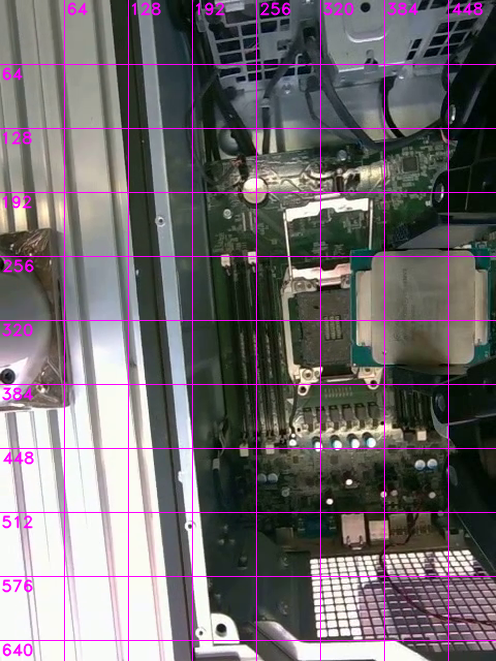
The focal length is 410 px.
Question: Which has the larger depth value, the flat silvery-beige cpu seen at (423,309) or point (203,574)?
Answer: point (203,574)

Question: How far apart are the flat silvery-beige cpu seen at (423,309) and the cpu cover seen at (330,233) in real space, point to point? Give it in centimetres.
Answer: about 18.1 cm

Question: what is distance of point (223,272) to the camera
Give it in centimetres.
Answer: about 32.9 cm

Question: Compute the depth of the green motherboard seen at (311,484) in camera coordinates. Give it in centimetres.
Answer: about 32.8 cm

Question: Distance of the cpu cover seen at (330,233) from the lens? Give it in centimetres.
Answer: about 32.4 cm

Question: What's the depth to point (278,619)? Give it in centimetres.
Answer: about 20.6 cm

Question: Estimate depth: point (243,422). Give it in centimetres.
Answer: about 33.0 cm

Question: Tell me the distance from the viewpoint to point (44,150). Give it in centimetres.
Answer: about 36.0 cm

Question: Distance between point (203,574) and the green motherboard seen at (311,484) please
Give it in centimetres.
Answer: about 16.0 cm

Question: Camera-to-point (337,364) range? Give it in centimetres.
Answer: about 32.2 cm

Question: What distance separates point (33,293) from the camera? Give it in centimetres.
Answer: about 33.9 cm

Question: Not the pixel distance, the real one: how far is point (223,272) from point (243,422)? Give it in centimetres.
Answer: about 12.1 cm

